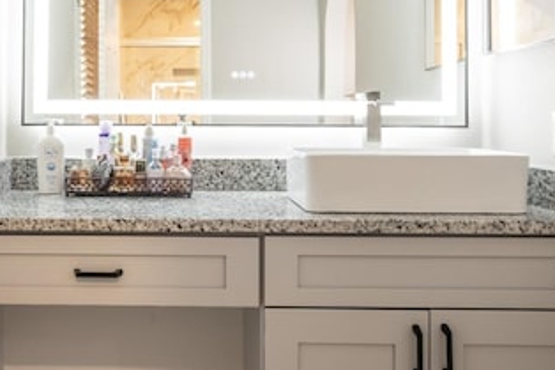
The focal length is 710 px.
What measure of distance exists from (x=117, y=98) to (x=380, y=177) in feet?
3.02

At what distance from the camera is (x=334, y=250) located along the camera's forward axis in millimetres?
1545

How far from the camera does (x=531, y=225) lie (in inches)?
60.8

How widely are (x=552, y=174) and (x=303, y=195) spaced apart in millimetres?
586

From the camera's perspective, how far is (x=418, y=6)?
2.21 meters

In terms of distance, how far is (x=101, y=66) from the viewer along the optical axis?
2139mm

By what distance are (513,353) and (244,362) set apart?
0.82 m

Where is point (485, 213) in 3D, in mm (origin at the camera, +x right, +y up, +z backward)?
(464, -63, -1627)

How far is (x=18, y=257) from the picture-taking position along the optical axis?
153 centimetres

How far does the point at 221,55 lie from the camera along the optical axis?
2.17 meters

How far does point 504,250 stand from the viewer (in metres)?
1.56

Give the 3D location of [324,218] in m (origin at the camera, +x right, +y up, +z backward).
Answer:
(0.10, -0.07, -1.56)

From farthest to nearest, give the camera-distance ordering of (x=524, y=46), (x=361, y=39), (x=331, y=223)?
(x=361, y=39)
(x=524, y=46)
(x=331, y=223)

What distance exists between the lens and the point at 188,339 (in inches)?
84.3

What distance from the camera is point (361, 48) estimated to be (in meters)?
2.20

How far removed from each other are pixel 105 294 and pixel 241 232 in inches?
12.8

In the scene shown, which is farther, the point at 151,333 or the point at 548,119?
the point at 151,333

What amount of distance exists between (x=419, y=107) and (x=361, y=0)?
1.22 feet

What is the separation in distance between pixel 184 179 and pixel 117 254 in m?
0.47

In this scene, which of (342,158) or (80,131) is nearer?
(342,158)

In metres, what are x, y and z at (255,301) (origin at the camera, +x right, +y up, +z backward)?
(-0.05, -0.25, -1.55)

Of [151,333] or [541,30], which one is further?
[151,333]

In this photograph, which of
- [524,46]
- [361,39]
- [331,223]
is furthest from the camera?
[361,39]
